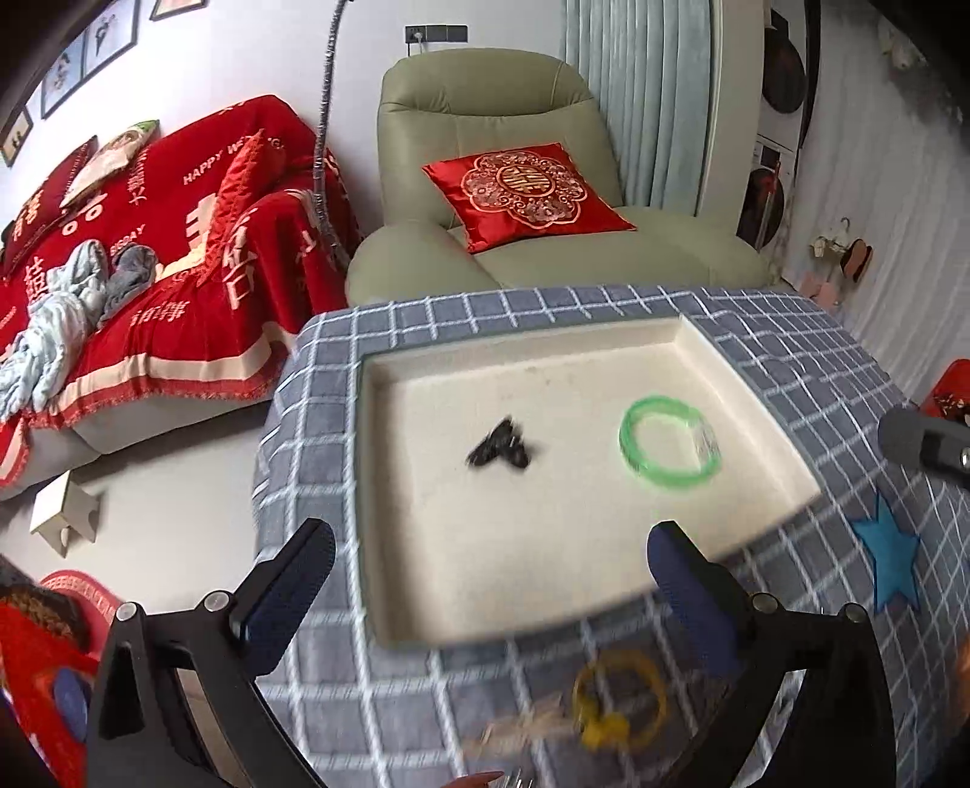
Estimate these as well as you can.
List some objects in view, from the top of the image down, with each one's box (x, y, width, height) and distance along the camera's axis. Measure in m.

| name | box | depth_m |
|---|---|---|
| green leather armchair | [347, 48, 424, 257] | 0.827 |
| red decorative pillow | [205, 129, 82, 142] | 0.606 |
| red decorative pillow | [423, 143, 213, 110] | 0.754 |
| white rectangular tray | [355, 318, 465, 328] | 0.196 |
| green ring | [619, 396, 102, 92] | 0.261 |

